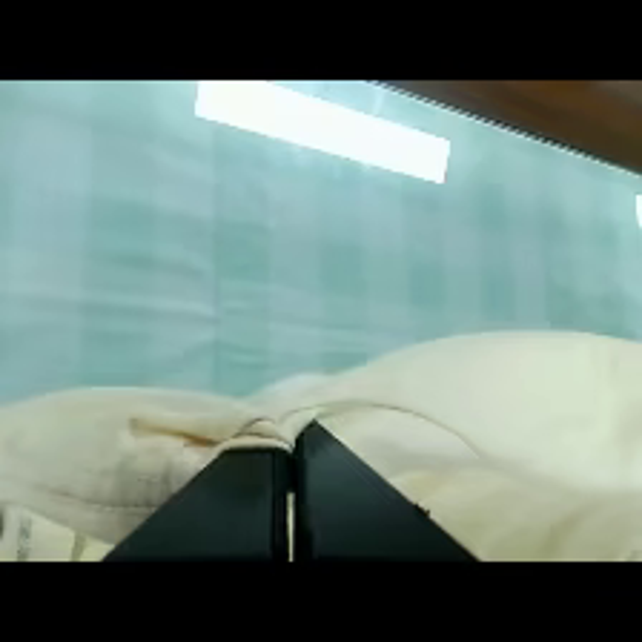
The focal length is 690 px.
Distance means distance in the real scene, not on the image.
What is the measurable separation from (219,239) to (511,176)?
29.0 centimetres

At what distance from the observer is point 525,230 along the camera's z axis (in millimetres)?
581

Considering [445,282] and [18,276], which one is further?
[445,282]

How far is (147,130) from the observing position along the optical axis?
0.407 meters

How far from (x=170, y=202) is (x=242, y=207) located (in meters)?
0.048

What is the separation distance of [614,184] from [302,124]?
14.00 inches

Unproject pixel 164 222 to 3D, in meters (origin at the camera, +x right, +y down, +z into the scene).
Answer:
(-0.078, -0.064, 0.403)

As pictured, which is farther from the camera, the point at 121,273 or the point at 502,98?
the point at 502,98

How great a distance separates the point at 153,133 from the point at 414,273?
209 millimetres

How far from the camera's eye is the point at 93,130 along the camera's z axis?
0.389 metres

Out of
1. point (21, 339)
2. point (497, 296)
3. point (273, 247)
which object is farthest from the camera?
point (497, 296)

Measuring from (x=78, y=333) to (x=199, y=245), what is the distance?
9.1 centimetres

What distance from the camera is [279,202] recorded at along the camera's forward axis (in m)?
0.450

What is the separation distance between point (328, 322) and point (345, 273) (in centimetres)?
3.8

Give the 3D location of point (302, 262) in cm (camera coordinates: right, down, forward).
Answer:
(0.2, -4.6, 45.1)

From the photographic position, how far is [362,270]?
478mm

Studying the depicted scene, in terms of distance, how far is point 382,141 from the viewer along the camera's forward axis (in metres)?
0.511

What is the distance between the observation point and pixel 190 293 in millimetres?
406

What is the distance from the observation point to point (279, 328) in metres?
0.434

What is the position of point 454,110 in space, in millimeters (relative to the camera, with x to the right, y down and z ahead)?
(126, -181, 560)

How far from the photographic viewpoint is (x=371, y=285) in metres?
0.479

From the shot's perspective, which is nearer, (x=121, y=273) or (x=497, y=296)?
(x=121, y=273)

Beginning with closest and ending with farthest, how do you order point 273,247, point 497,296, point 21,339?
point 21,339
point 273,247
point 497,296
